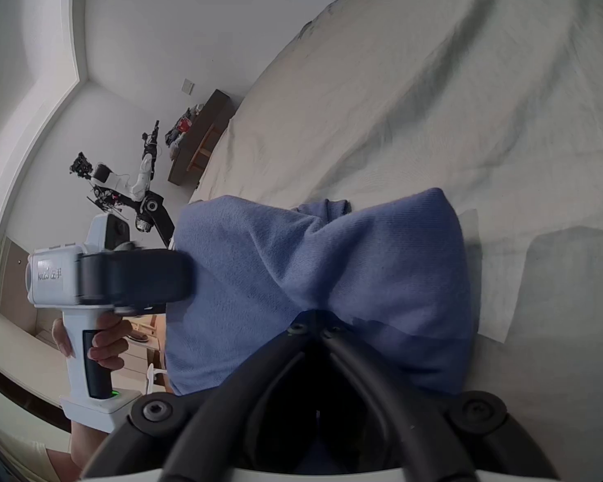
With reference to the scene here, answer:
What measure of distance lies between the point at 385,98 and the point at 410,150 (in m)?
0.07

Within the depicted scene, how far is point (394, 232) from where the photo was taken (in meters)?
0.08

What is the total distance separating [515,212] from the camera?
0.07 m

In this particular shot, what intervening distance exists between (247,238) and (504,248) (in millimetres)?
121

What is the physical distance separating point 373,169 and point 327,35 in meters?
0.53

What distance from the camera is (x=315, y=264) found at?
0.10 meters

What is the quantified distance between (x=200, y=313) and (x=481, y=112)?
0.21m

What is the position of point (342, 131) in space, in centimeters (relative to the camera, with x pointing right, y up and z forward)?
(3.6, 9.6, 18.8)

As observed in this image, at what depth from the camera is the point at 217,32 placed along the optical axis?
1026 mm

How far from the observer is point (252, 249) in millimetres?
124

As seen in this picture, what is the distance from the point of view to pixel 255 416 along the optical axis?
50 millimetres

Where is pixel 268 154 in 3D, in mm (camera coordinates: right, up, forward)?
(-52, 131, 334)

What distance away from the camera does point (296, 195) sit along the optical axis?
210 mm

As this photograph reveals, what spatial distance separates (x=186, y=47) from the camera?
1156 mm

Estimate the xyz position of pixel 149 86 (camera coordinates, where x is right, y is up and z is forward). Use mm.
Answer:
(-1480, 1394, 1561)

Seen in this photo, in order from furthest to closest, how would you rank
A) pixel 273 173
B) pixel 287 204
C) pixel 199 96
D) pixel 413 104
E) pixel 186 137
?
1. pixel 199 96
2. pixel 186 137
3. pixel 273 173
4. pixel 287 204
5. pixel 413 104

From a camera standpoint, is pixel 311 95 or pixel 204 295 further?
pixel 311 95

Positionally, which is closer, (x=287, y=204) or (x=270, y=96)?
(x=287, y=204)

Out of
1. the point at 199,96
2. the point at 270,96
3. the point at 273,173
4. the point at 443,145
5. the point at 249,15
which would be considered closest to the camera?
the point at 443,145

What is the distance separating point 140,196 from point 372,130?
1.70 metres

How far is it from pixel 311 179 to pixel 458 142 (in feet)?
0.42

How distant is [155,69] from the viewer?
136.8cm
